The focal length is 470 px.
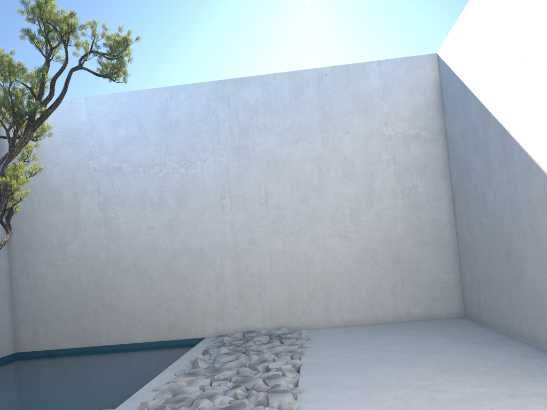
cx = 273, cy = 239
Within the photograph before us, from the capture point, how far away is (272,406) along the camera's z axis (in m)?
2.47

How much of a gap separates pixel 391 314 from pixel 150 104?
3.43m

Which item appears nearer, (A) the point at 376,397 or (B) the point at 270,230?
(A) the point at 376,397

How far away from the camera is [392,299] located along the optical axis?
16.1ft

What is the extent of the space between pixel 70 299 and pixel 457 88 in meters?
4.52

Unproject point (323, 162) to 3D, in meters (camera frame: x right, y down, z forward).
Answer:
(0.53, -0.81, 5.00)

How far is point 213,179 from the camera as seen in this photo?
509 centimetres

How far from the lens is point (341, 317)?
494 cm

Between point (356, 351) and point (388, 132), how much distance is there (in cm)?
244

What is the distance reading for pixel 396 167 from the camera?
16.2 ft

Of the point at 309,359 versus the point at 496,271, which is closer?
the point at 309,359

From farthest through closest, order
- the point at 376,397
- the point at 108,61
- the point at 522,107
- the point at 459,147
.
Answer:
the point at 459,147 > the point at 522,107 > the point at 108,61 > the point at 376,397

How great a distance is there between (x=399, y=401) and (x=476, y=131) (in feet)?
8.65

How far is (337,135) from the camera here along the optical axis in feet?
16.4

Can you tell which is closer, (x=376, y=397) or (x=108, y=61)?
(x=376, y=397)

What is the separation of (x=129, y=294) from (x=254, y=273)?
4.53 feet

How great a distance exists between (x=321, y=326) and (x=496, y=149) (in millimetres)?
2403

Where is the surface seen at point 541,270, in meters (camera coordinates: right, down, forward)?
(1.77, 0.21, 3.12)

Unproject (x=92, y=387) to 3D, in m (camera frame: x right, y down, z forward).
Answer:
(-1.34, 1.10, 3.49)

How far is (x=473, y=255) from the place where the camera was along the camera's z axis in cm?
442

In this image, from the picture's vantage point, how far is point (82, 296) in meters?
5.18

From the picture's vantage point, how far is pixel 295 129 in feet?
16.5

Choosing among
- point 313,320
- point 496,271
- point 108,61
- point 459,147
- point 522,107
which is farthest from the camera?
point 313,320
